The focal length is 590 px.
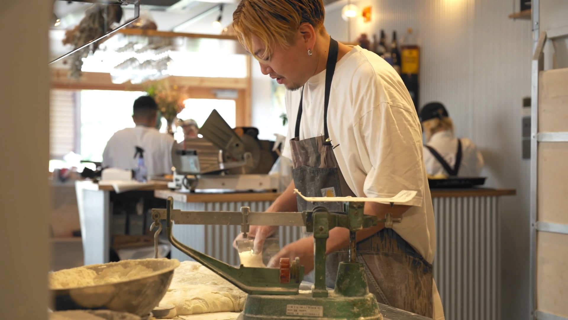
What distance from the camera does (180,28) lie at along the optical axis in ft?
33.1

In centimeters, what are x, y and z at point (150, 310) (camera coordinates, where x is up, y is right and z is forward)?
(-28, -25, 109)

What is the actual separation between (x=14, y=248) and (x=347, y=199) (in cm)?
70

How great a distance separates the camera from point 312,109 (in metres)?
1.79

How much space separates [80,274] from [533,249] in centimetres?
249

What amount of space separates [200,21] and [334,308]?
9124mm

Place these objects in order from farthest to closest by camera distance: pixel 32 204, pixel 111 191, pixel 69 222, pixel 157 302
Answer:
pixel 69 222, pixel 111 191, pixel 157 302, pixel 32 204

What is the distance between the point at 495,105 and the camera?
4.90m

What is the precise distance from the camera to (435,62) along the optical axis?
18.9 ft

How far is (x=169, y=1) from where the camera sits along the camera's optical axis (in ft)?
24.1

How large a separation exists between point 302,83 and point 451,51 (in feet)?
13.6

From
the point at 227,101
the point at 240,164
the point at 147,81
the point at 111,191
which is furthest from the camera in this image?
the point at 227,101

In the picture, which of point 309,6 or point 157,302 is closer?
point 157,302

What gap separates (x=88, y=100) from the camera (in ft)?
32.2

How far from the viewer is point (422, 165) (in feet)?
5.11

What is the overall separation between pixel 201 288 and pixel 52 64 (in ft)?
3.11

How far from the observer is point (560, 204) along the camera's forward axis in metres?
2.89

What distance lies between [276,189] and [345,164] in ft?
6.71

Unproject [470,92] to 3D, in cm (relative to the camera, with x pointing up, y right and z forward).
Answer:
(59, 166, 520)

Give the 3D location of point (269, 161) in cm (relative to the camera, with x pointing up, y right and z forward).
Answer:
(-1, -9, 372)

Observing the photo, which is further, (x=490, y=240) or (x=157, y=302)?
(x=490, y=240)

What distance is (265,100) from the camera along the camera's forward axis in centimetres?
978

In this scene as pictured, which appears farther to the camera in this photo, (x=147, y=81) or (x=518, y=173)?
(x=147, y=81)
